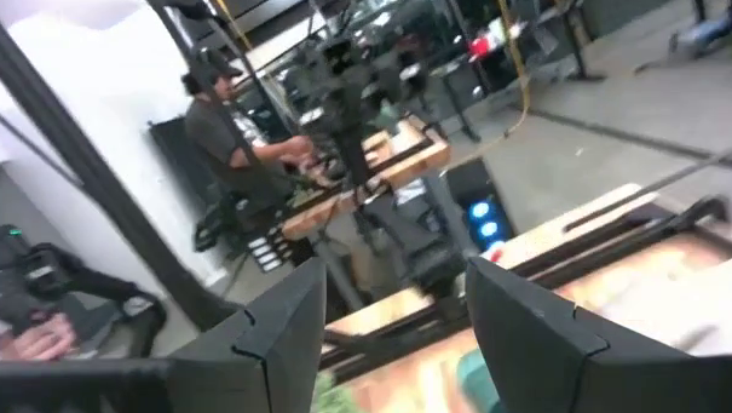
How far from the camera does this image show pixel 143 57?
4148 mm

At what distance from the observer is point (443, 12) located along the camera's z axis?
166.15 inches

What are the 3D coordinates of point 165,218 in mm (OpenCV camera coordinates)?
(-2048, 122, 4003)

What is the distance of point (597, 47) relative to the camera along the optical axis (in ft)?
14.425

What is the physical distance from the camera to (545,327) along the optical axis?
7.0cm

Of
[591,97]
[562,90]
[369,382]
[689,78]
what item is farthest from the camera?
[562,90]

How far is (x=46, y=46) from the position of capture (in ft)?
11.740

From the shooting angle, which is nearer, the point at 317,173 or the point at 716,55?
the point at 317,173

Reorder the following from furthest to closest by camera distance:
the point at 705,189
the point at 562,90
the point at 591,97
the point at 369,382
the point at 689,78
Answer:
the point at 562,90, the point at 591,97, the point at 689,78, the point at 705,189, the point at 369,382

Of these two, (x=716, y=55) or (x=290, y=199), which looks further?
(x=716, y=55)

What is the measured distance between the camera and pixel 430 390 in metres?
0.572

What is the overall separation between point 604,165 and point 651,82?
1.341 meters

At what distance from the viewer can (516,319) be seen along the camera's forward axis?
0.080 m

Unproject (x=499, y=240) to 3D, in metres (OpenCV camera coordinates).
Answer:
(0.672, 0.170, 1.982)

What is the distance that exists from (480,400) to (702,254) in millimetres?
377

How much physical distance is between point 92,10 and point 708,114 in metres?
5.195

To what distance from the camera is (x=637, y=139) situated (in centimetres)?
254.5

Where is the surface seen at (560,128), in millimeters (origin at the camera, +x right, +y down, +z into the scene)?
(1633, -650, 3267)

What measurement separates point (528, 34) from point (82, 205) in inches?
187.22

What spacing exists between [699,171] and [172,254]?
2.413 m

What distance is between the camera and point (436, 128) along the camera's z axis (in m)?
1.831

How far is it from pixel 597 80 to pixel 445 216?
2.951 meters

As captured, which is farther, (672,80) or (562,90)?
(562,90)
